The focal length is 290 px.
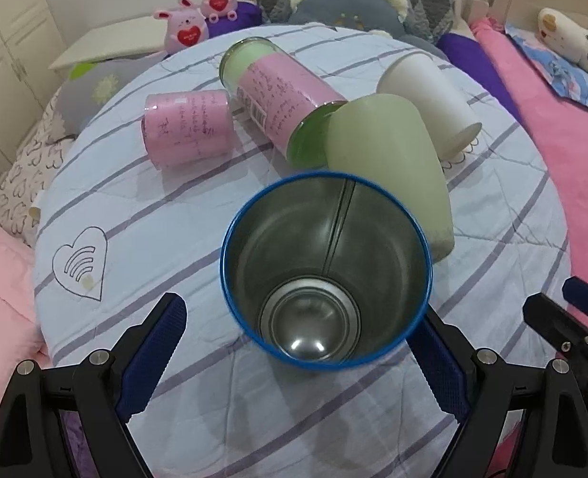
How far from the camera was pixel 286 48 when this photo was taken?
12.89 inches

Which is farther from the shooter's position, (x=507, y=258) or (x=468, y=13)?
(x=468, y=13)

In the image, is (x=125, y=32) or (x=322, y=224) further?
(x=125, y=32)

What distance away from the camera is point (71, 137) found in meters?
0.869

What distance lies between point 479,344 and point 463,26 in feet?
3.537

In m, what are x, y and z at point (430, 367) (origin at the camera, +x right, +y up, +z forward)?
(0.046, -0.045, 0.086)

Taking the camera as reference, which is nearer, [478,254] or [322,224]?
[322,224]

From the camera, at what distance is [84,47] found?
93.9 centimetres

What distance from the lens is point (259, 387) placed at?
16.4 cm

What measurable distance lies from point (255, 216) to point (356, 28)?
0.827 m

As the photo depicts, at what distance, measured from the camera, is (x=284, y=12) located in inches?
28.35

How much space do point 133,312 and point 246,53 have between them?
23.4 centimetres

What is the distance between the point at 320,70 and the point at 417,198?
23.4 cm

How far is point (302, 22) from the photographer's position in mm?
688

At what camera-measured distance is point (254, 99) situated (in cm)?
21.4

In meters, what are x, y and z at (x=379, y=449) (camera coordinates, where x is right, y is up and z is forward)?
(0.052, -0.132, 0.143)

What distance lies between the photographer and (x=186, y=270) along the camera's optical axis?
19.7 centimetres

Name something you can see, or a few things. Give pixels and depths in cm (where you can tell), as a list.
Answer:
- striped round cushion (154, 207): 22.1 cm
- blue metal cup (326, 274)
- tall pink-labelled glass (278, 102)
- pale green cup (388, 169): 15.7 cm
- short pink cup (188, 131): 20.0 cm
- white cup (431, 107): 20.8 cm
